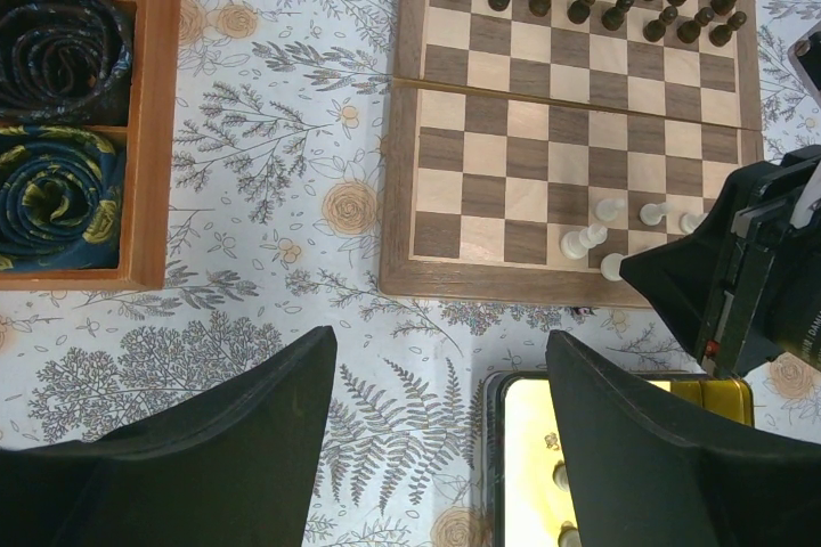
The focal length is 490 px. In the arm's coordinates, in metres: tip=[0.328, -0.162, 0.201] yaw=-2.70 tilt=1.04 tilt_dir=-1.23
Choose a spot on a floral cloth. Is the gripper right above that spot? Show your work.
Floral cloth: pixel (43, 170)
Going straight down, the gripper lands at: (397, 348)
Error right in the image ≈ -0.211 m
Error up in the image ≈ 0.101 m
Image right, in the arm's axes = (cos(yaw), sin(yaw)) = (cos(-2.70), sin(-2.70)) = (-0.904, -0.427)
Image up, in the arm's axes = (-sin(yaw), cos(yaw)) = (0.427, -0.904)
Move = error right × image right + error up × image up = -0.211 × (-0.904, -0.427) + 0.101 × (0.427, -0.904) = (0.234, -0.001) m
Goal = tip + move = (0.328, -0.162) + (0.234, -0.001) = (0.562, -0.163) m
Length of the move = √(0.234² + (-0.001)²) = 0.234 m
Lined up (within 0.02 m)? 0.234 ≥ 0.02, so no
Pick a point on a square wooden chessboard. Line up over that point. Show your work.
Square wooden chessboard: pixel (506, 160)
Going straight down, the gripper lands at: (397, 348)
Error right in the image ≈ 0.070 m
Error up in the image ≈ 0.130 m
Image right, in the arm's axes = (cos(yaw), sin(yaw)) = (cos(-2.70), sin(-2.70)) = (-0.904, -0.427)
Image up, in the arm's axes = (-sin(yaw), cos(yaw)) = (0.427, -0.904)
Move = error right × image right + error up × image up = 0.070 × (-0.904, -0.427) + 0.130 × (0.427, -0.904) = (-0.008, -0.147) m
Goal = tip + move = (0.328, -0.162) + (-0.008, -0.147) = (0.320, -0.309) m
Length of the move = √((-0.008)² + (-0.147)²) = 0.147 m
Lined up before moving (within 0.02 m)? 0.147 ≥ 0.02, so no
